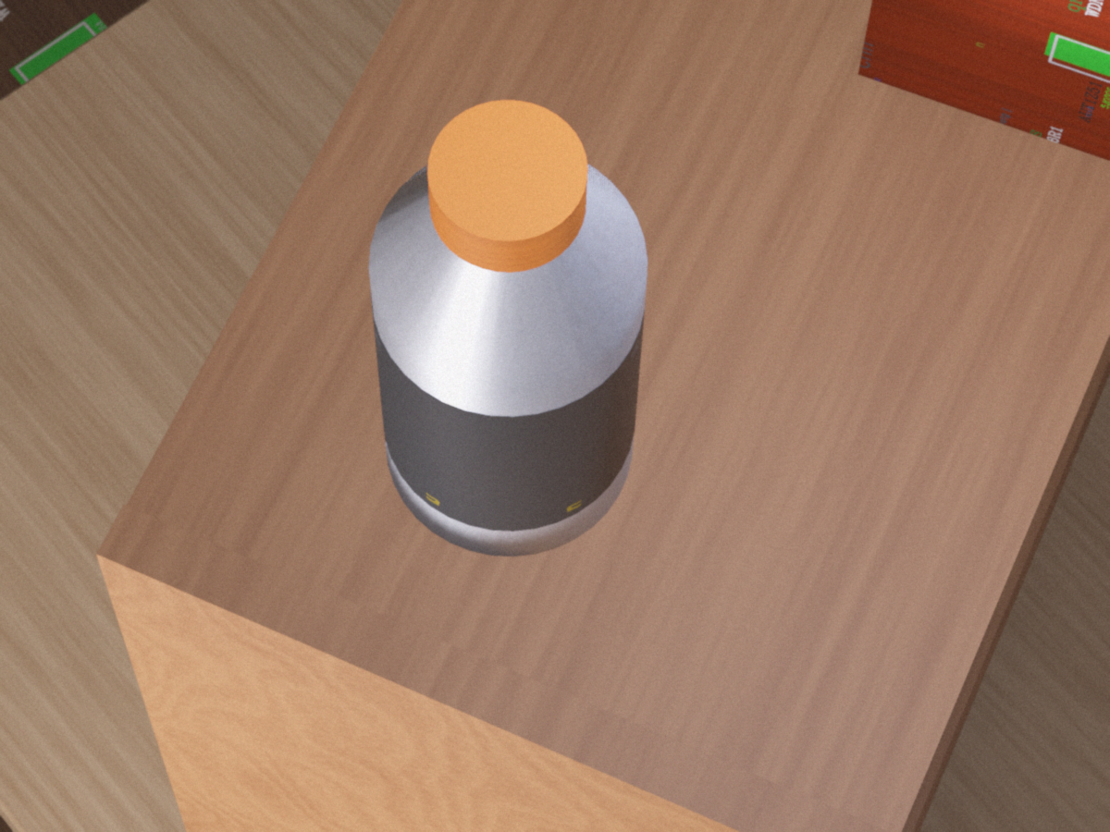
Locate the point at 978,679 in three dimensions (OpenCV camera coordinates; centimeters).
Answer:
(17.3, 10.8, 130.1)

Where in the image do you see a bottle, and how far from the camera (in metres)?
[508, 333], 0.613 metres

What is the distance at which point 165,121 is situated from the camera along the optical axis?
141.9cm

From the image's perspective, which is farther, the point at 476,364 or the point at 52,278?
the point at 52,278

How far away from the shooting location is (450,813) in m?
0.76

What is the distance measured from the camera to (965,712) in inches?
50.99

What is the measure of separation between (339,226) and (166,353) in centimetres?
64.9

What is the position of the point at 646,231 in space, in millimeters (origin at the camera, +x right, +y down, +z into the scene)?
(21, -42, 734)

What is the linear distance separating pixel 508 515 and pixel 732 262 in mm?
92

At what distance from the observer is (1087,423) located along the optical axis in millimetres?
1349

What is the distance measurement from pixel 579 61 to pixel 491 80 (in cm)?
2.1

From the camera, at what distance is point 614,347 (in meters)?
0.63

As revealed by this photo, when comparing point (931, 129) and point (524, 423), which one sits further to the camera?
point (931, 129)

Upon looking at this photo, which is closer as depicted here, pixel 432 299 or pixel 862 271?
pixel 432 299

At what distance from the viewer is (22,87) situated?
4.676ft

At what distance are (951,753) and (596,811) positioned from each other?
0.60 m

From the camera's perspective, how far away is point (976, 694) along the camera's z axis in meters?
1.31

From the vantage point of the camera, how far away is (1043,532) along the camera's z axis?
4.357 feet
